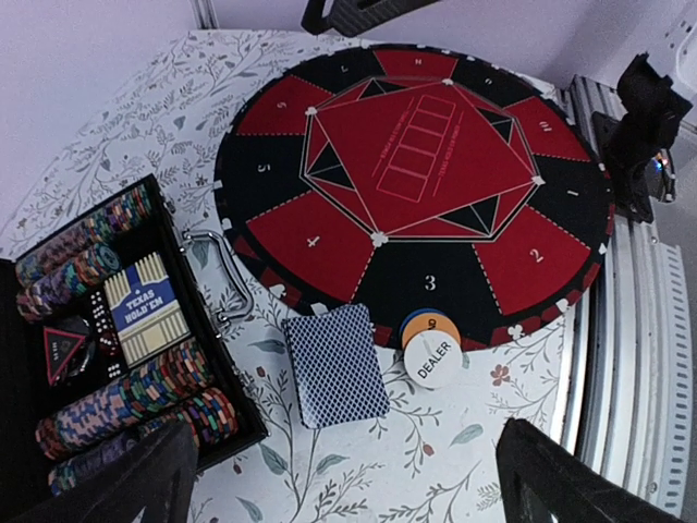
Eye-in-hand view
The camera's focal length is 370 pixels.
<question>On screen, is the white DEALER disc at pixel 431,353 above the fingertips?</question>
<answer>Yes.</answer>
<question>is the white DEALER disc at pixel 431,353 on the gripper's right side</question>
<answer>Yes</answer>
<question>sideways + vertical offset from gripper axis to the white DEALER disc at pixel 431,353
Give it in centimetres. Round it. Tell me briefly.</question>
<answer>Move 7 cm to the right and 10 cm down.</answer>
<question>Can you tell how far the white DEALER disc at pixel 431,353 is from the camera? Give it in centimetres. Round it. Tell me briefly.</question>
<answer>The depth is 28 cm.</answer>
